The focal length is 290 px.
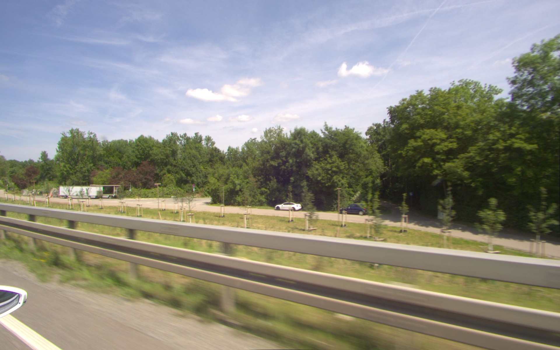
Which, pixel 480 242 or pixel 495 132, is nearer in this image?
pixel 480 242

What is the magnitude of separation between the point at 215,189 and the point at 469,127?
4450 centimetres

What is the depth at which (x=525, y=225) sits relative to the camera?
29933 millimetres

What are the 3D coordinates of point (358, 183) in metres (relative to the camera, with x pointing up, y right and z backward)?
(-0.56, 13.17, -48.54)

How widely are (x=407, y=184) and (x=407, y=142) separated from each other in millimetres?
12270

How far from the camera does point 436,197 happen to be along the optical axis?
4055 centimetres

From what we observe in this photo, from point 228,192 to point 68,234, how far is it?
53.2 meters

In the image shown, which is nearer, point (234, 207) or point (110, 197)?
point (234, 207)

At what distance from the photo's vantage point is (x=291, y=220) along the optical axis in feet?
129

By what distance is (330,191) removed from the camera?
47230 millimetres

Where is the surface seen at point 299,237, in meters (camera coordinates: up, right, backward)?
(-4.63, 1.64, -24.16)

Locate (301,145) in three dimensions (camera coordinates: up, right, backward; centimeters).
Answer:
(577, 361, -4857)

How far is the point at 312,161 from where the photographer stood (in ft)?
165

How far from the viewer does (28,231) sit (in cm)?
586

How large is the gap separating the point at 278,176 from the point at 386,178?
27.7 meters

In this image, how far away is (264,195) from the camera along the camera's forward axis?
5487 cm

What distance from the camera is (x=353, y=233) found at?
29025 millimetres

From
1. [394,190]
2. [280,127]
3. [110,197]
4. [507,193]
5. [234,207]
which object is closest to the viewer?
[507,193]

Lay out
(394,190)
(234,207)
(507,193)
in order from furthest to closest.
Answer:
(394,190) → (234,207) → (507,193)

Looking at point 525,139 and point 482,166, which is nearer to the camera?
point 525,139

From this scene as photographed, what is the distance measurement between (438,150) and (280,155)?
91.2ft

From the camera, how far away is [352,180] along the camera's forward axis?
5109 centimetres

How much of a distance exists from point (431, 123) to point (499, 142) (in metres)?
8.65
